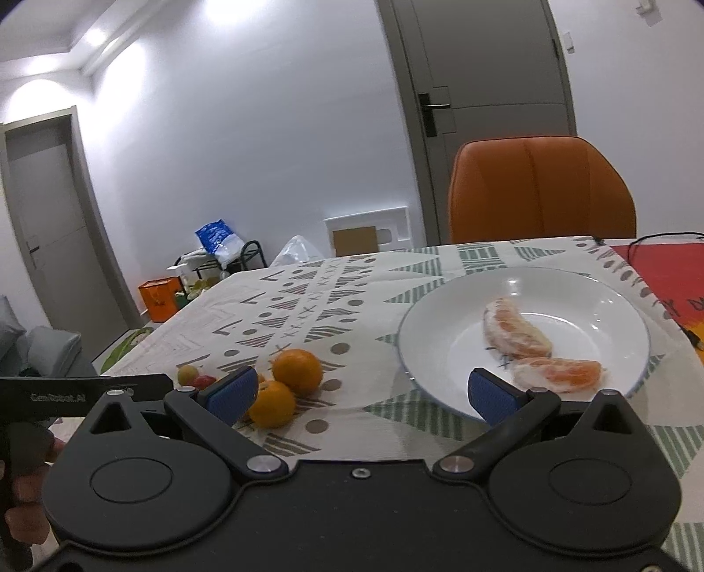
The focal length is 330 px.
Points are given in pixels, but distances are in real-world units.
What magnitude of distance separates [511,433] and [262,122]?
191.6 cm

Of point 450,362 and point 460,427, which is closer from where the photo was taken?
point 460,427

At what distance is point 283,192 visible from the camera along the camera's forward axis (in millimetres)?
1774

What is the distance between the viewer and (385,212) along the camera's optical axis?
5.489 ft

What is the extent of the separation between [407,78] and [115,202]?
2383 millimetres

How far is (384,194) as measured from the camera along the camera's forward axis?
1.654 metres

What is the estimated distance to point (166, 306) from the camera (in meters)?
2.189

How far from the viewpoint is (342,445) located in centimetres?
21.1

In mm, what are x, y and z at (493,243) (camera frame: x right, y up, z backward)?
(206, 75, -481)

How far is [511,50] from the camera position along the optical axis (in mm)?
1157

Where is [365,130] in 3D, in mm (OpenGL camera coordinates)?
(19, 811, -1528)

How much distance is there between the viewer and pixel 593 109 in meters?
1.009

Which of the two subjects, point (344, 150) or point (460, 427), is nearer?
point (460, 427)

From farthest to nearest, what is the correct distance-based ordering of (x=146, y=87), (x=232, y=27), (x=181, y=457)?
(x=146, y=87) > (x=232, y=27) > (x=181, y=457)

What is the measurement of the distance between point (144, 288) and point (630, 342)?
9.097 ft

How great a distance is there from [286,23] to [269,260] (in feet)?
4.700

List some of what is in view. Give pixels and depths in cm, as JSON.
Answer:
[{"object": "white plate", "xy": [445, 308], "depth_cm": 29.8}]

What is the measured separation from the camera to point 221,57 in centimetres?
144.6
